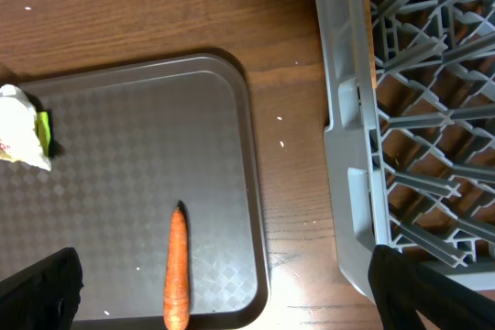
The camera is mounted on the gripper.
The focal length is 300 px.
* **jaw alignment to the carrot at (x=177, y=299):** left: 4 centimetres and down: 19 centimetres
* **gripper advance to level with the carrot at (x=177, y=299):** 15 centimetres
